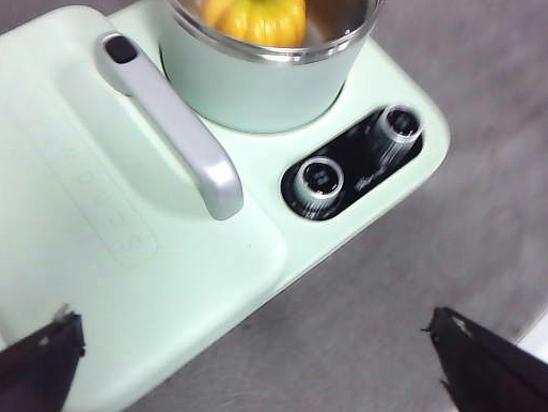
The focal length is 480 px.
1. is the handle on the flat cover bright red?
No, the handle on the cover is silver-grey.
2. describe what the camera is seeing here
A mint-green cooking appliance with a grey-handled cover, a pot holding a yellow pepper and two control knobs sits on a grey surface, with dark gripper tips at the lower edges.
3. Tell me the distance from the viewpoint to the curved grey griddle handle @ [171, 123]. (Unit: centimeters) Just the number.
28.8
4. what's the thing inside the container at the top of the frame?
a yellow pepper
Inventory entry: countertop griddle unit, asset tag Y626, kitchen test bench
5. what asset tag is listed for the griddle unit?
The griddle unit's asset tag is Y626.
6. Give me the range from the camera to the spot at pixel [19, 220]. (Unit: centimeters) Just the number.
29.1
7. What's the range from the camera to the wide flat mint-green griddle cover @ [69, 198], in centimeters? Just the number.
30.1
